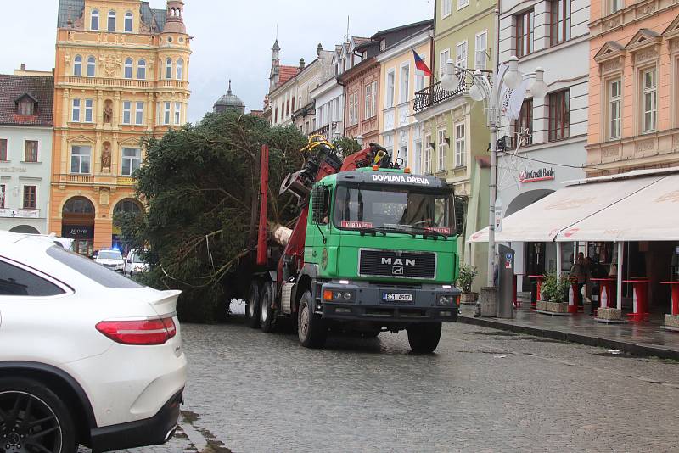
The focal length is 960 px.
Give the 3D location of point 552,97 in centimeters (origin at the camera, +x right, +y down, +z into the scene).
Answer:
(707, -426, 3184)

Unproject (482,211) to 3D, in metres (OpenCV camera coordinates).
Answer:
(5.51, -0.57, 37.03)

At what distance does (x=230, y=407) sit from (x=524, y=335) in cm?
1244

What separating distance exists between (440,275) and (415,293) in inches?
22.8

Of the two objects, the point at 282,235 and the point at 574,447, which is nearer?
the point at 574,447

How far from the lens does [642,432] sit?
8.64 m

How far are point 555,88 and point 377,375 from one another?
20.8m

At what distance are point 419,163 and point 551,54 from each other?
12815mm

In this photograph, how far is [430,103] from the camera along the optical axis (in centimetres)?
4125

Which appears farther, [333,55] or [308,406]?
[333,55]

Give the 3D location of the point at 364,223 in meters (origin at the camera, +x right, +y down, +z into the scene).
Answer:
(0.39, -0.05, 14.92)

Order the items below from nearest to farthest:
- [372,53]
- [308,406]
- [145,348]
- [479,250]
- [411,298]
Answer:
[145,348] → [308,406] → [411,298] → [479,250] → [372,53]

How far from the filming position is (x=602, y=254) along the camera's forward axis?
2923cm

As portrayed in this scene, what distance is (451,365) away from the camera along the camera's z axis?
13.9 metres

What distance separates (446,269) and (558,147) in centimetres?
1697

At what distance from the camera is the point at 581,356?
637 inches

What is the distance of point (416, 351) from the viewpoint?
626 inches

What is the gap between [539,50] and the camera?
32312 millimetres

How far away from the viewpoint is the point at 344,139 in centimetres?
2278

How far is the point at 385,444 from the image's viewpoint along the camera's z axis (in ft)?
25.4

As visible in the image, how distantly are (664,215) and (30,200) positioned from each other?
67.6 m

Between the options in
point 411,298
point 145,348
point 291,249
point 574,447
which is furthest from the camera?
point 291,249
